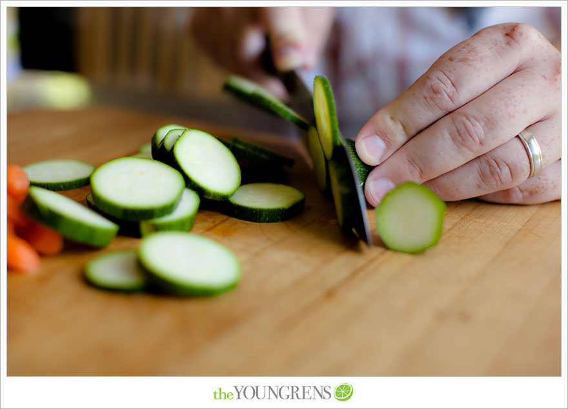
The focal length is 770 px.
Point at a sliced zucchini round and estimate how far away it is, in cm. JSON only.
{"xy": [188, 264], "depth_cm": 30.3}
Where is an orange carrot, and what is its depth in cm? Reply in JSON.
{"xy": [41, 237], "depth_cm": 32.3}
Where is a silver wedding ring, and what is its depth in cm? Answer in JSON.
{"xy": [532, 151], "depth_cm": 37.3}
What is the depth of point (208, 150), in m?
0.38
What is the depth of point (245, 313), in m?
0.29
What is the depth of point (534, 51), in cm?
37.4
